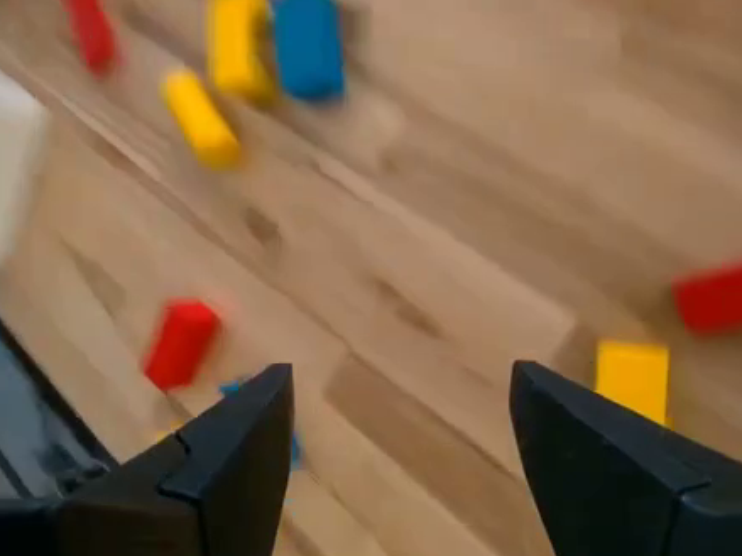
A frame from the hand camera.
For someone standing across from the camera and looking straight back at it, is the yellow block near (x=632, y=377) to the left or right of the red block near (x=181, y=343)? Format: JSON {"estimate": "left"}
Of the yellow block near (x=632, y=377) and the red block near (x=181, y=343), how many sit further left in the photo than the red block near (x=181, y=343): one or none? Format: JSON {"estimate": "none"}
